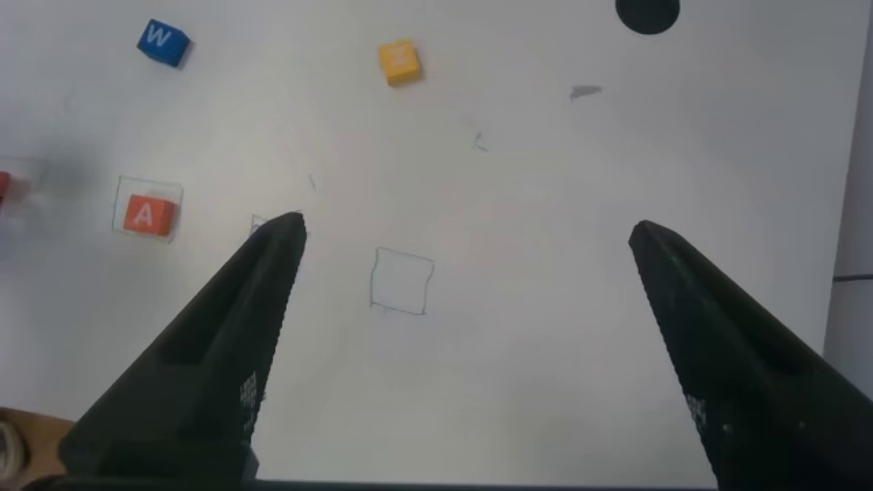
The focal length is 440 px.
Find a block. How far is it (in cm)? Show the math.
Position in the image: (165, 41)
Endpoints: (156, 59), (171, 27)
Span in pixels = sqrt((171 - 156)**2 + (59 - 27)**2) = 35 px
Actual span ~ 3.1 cm
Distance = focal length * actual span / span in pixels = 440 * 3.1 / 35 = 39.0 cm
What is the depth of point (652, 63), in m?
0.397
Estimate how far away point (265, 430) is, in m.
0.361
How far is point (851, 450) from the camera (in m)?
0.064
